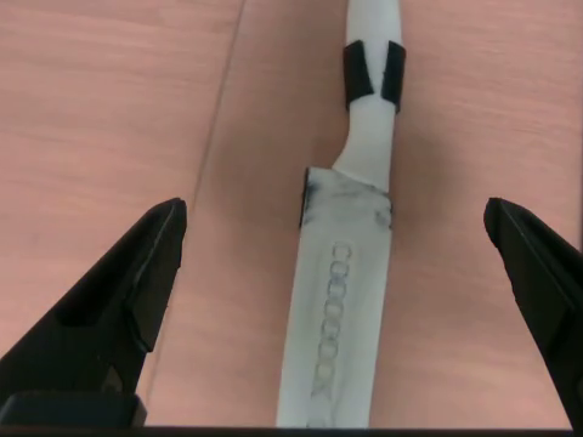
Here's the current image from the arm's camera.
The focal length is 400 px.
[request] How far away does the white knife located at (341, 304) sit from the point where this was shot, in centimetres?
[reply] ~18.6 centimetres
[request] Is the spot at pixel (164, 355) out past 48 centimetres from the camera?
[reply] no
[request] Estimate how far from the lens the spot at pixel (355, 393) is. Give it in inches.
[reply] ~7.2 inches
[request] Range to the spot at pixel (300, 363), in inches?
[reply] ~7.2 inches
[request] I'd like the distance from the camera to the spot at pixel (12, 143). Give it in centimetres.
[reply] ~23.0 centimetres
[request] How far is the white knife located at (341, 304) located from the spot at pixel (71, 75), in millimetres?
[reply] ~203 millimetres
